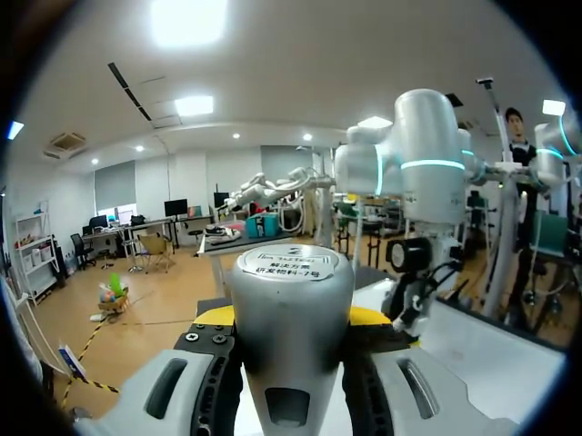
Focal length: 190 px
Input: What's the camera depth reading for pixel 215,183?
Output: 4.5 m
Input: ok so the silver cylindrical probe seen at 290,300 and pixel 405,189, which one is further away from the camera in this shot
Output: Pixel 405,189
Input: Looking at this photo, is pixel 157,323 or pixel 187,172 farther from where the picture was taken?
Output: Pixel 187,172
